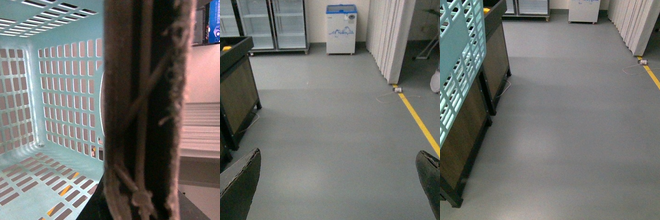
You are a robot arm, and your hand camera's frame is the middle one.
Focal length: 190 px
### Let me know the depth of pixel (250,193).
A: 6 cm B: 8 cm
B

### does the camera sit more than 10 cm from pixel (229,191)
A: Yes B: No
B

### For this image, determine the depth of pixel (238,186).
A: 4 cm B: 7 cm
B

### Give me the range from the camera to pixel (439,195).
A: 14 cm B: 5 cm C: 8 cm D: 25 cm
C

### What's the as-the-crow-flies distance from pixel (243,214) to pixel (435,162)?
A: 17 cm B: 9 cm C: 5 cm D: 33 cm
B

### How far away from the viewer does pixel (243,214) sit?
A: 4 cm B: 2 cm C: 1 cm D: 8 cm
D

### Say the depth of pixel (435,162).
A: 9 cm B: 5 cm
A

